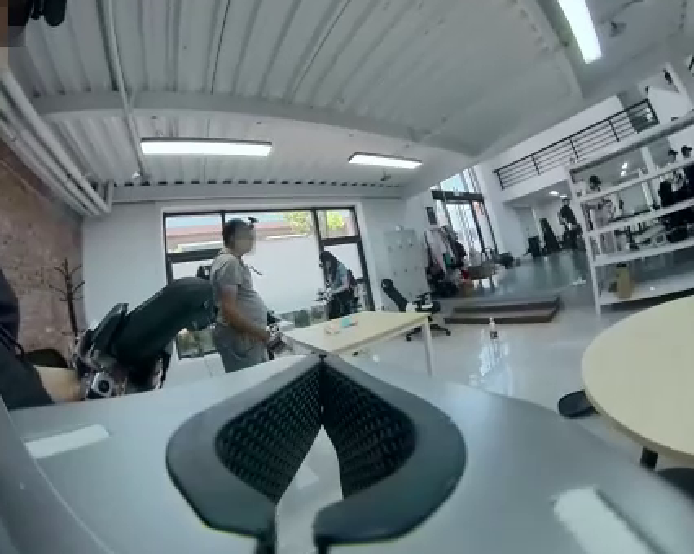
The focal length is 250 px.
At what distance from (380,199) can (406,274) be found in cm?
168.8

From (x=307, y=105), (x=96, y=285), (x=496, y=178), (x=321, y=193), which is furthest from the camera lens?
(x=496, y=178)

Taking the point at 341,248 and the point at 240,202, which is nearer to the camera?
the point at 240,202

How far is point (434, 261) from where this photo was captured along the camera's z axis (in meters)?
5.415

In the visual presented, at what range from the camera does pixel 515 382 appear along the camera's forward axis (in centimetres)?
192.3

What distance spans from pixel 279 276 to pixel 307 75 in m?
3.127

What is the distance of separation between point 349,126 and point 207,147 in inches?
57.48

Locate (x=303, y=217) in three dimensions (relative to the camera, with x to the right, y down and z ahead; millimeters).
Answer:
(-803, -1104, 4432)

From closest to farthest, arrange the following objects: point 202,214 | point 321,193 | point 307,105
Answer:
point 307,105, point 202,214, point 321,193

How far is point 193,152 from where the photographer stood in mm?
1806

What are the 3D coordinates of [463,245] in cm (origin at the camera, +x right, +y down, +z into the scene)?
(284.2, -71.0, 572.4)

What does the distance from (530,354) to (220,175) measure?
173.50 inches

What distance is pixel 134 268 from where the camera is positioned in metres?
2.707

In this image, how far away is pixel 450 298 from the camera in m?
4.948

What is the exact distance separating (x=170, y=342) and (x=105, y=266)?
3.734 meters

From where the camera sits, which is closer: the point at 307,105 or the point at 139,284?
the point at 307,105

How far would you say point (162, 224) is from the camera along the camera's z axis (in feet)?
9.677

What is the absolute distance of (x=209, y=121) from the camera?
72.91 inches

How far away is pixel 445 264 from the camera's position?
5375 mm

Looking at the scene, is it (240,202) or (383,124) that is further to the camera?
(240,202)

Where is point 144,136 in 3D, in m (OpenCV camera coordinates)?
(-2.033, -1.356, 1.722)

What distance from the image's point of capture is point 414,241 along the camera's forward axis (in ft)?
15.897

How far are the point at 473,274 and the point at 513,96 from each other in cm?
406.8
